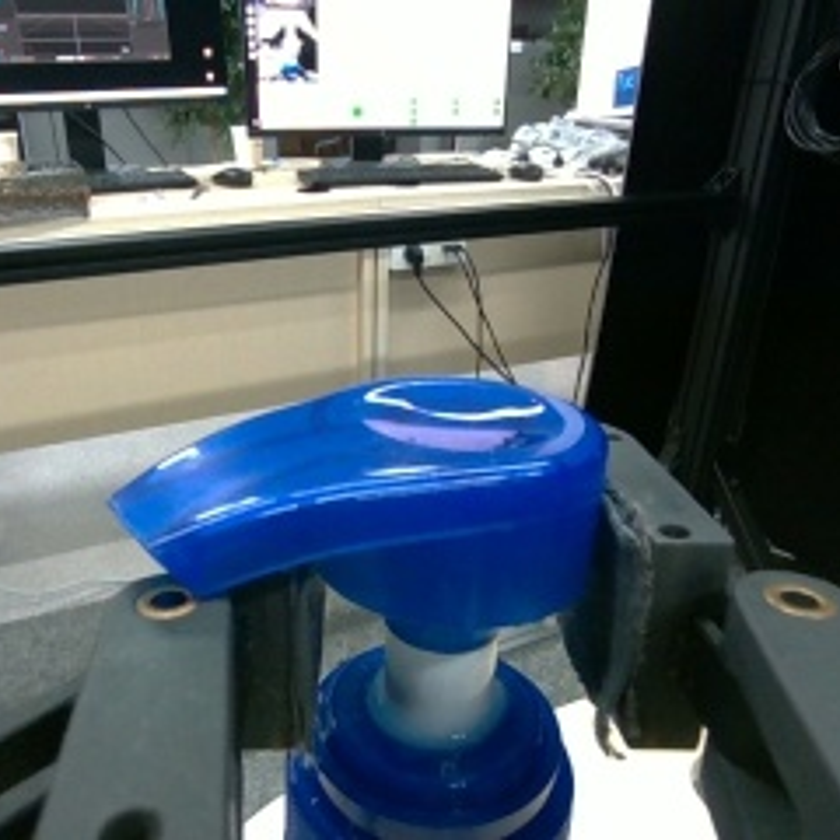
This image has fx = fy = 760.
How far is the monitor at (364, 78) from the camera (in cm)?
174.0
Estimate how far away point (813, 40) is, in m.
1.070
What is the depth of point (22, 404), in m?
1.369
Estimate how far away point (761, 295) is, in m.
1.277
